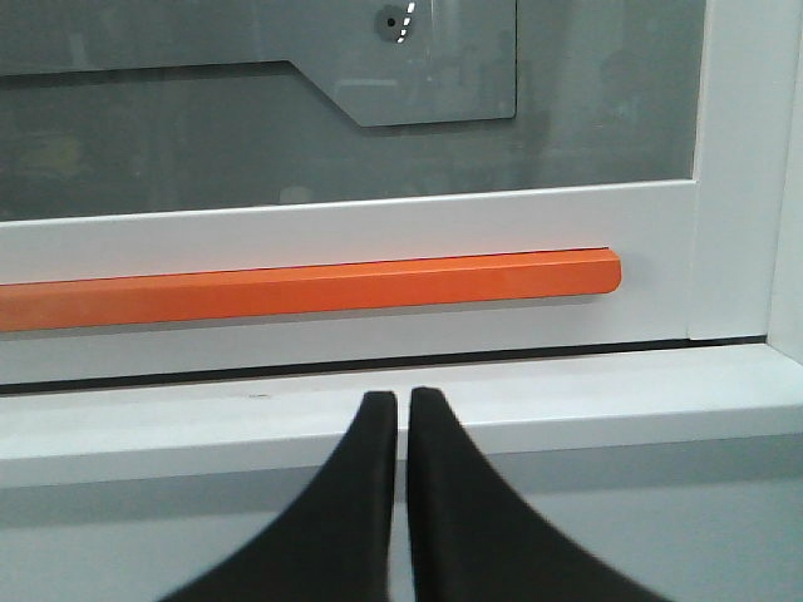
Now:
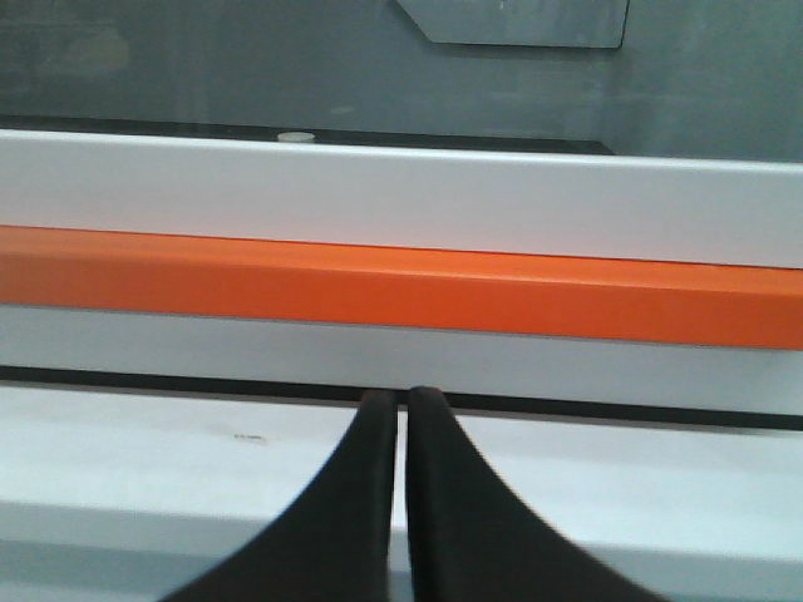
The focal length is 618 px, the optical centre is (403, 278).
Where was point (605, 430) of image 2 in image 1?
[468, 370]
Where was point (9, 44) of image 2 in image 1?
out of view
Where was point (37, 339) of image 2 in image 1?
[71, 357]
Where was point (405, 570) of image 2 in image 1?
hidden
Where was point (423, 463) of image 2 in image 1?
on the gripper
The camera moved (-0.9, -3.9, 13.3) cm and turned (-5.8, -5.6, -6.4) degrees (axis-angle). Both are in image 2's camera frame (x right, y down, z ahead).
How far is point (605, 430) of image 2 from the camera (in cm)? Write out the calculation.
Same point in image 1: (468, 370)
Lens distortion: small
Without the rotation = (468, 370) rotated by (5.8, 5.6, 6.4) degrees = (522, 318)
Parallax in y = 318 − 430 = -112 px
Pixels from centre = 318 − 278 = 40 px
Depth = (focal length × move down − pixels from centre × move ahead) / parallax = (618 × (-3.9) − 40 × 13.3) / (-112) = (-2410.2 − 532) / (-112) = -2942.2 / (-112) = 26.3 cm
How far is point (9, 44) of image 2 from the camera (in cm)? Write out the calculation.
Same point in image 1: out of view, so can't triangulate
Estimated depth ≈ 94.5 cm
